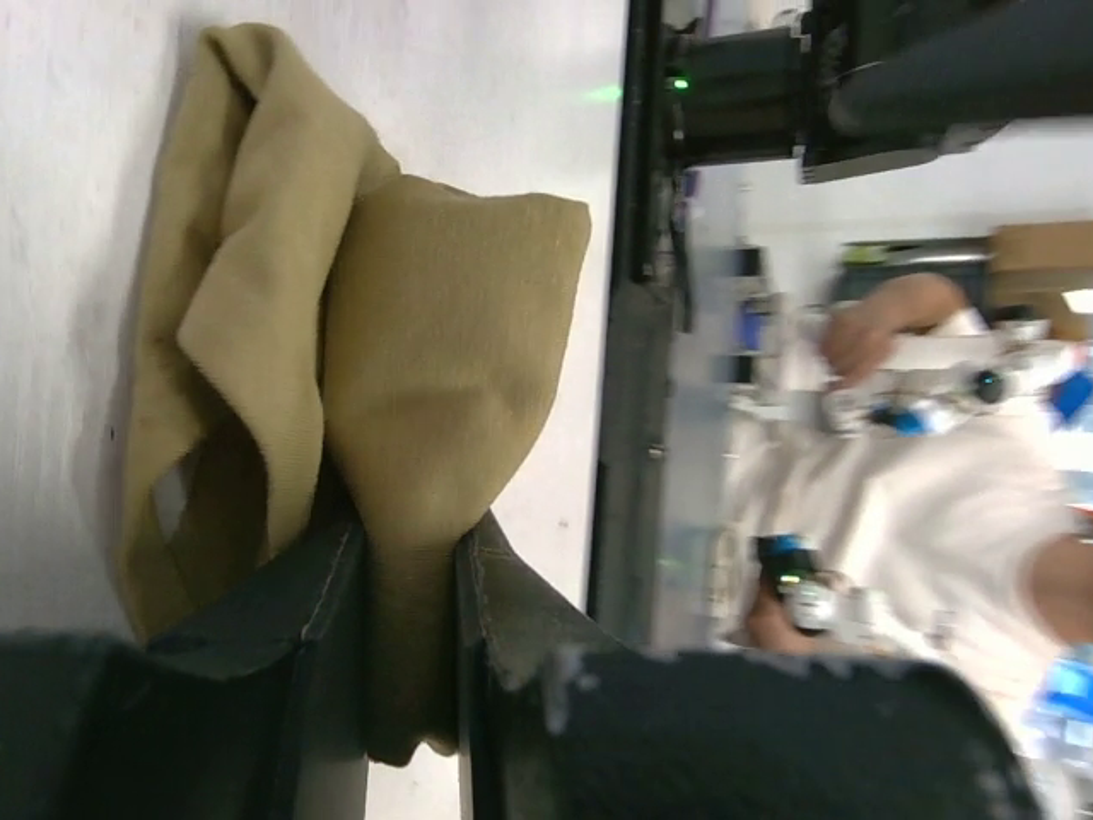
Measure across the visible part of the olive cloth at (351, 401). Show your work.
Actual size: about 6.1 cm
Edges: (137, 340), (526, 452)
Size in the image = sqrt((526 - 137)^2 + (452 - 340)^2) = 405 px
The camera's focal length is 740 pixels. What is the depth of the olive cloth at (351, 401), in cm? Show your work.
Distance from the camera = focal length * actual size / size in the image = 740 * 6.1 / 405 = 11.1 cm
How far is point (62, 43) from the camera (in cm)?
8.8
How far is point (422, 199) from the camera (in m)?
0.12
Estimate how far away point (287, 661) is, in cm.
6.4
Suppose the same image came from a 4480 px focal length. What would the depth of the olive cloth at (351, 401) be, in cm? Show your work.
Distance from the camera = focal length * actual size / size in the image = 4480 * 6.1 / 405 = 67.5 cm
